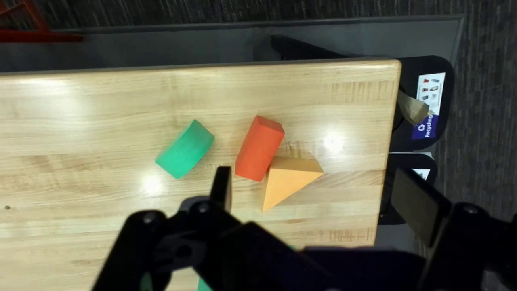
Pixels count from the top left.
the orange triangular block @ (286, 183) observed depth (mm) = 391
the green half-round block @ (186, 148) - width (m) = 0.04
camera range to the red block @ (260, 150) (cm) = 36
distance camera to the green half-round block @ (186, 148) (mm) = 361
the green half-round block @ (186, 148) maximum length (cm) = 7
